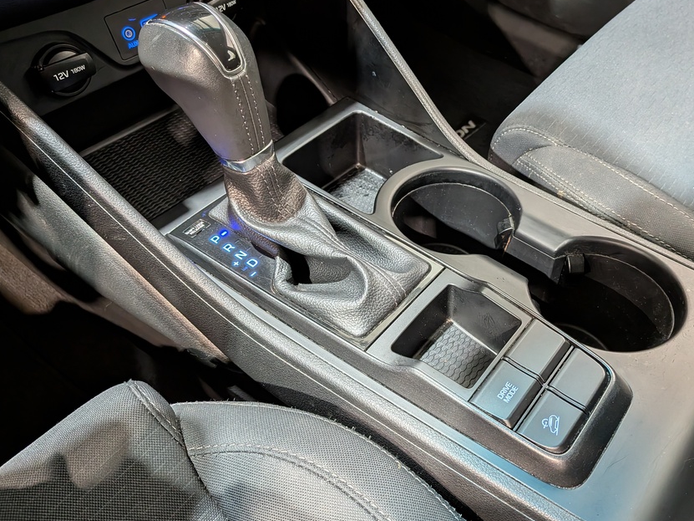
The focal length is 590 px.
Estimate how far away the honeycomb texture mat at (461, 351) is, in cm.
36.2
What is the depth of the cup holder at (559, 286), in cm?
42.4
